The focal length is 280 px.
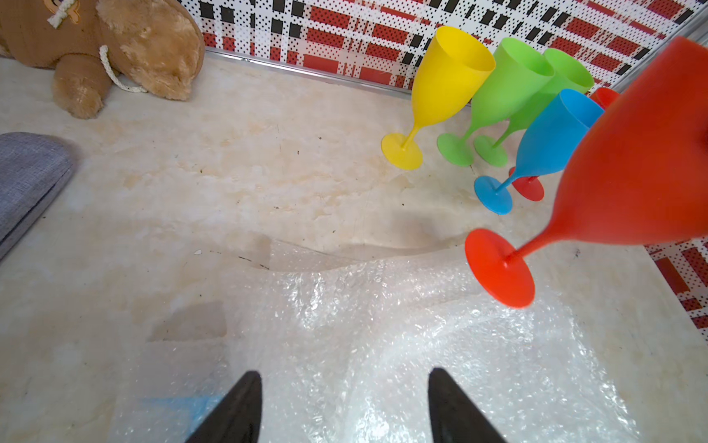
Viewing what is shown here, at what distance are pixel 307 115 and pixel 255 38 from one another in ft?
0.596

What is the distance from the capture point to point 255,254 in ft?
1.011

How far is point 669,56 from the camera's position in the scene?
150 millimetres

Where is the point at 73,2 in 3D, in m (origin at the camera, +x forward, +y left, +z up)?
(0.289, 0.302, 0.219)

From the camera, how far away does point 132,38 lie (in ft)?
1.009

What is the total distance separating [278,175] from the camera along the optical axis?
1.214ft

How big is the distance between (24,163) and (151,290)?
0.511 feet

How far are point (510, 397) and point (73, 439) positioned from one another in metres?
0.400

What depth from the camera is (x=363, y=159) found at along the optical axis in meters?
0.437

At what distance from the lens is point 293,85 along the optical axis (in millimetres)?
467

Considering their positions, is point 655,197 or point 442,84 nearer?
point 655,197

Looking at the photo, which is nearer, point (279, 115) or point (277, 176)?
point (277, 176)

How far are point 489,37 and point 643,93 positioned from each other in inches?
19.45

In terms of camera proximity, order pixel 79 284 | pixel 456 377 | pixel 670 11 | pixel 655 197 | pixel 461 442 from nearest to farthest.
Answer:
1. pixel 461 442
2. pixel 655 197
3. pixel 79 284
4. pixel 456 377
5. pixel 670 11

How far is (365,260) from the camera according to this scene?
35.0 cm

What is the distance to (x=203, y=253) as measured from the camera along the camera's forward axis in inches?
11.41

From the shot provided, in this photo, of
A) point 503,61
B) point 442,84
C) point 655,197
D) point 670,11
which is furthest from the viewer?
point 670,11

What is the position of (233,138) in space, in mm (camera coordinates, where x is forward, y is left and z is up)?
(376, 166, 107)

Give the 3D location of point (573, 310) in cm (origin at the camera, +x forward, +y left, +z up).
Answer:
(42.3, -32.4, -12.4)

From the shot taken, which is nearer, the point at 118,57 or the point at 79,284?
the point at 79,284

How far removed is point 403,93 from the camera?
0.575 m

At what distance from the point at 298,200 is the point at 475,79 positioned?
0.247 meters

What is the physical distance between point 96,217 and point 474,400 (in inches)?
16.97
